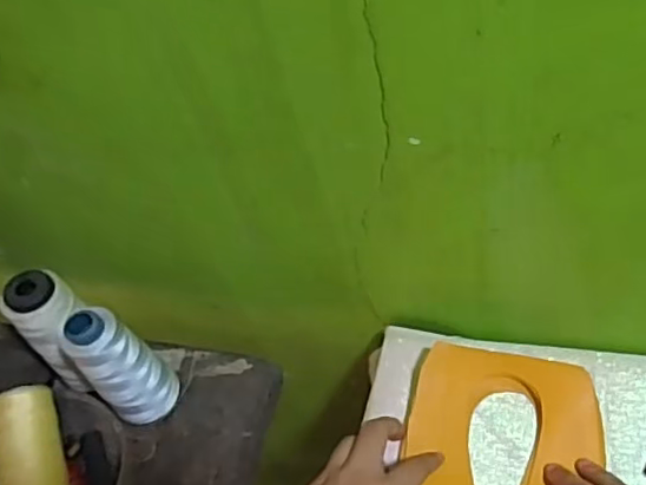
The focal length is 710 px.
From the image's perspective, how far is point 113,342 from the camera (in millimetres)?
497

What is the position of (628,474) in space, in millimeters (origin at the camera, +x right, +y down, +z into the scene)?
(213, 164, 464)

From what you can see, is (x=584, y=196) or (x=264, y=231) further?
(x=264, y=231)

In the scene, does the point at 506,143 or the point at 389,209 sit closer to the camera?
the point at 506,143

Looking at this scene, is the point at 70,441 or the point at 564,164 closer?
the point at 564,164

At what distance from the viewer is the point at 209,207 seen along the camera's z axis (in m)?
0.512

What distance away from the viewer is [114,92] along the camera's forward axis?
0.452m

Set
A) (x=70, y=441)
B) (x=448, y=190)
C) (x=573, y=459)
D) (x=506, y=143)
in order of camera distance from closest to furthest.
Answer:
(x=506, y=143) < (x=448, y=190) < (x=573, y=459) < (x=70, y=441)

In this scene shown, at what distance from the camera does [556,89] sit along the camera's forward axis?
340 mm

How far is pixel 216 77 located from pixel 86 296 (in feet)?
0.980

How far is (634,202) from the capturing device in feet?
1.284

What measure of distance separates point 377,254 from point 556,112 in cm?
18.8

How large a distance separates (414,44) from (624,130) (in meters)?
0.117

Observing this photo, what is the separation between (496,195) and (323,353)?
11.18 inches

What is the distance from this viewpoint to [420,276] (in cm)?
51.3

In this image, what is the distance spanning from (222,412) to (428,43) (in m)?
0.342

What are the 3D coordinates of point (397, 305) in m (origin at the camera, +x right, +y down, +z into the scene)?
(0.061, 0.049, 0.559)

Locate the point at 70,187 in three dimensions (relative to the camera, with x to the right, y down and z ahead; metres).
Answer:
(-0.171, -0.039, 0.548)

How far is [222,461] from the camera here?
541mm

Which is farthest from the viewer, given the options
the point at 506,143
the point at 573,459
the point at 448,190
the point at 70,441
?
the point at 70,441

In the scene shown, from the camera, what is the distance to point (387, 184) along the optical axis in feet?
1.445

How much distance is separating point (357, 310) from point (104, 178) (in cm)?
20.6

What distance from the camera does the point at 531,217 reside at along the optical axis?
425 millimetres
